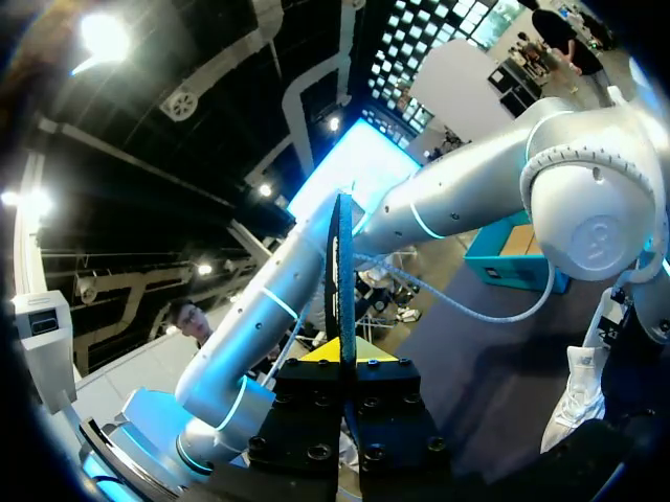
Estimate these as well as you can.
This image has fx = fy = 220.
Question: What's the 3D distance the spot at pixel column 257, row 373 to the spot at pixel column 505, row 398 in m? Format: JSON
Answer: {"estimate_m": 1.18}

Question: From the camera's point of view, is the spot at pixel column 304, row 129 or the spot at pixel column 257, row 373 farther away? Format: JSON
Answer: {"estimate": "spot at pixel column 304, row 129"}

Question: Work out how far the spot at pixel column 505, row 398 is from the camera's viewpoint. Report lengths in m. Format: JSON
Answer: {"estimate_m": 0.32}

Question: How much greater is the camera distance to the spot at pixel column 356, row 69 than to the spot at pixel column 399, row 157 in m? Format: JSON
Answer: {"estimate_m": 3.18}

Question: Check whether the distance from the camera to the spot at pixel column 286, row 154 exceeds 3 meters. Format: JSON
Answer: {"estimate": true}

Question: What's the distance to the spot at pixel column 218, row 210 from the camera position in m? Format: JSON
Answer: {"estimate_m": 5.24}

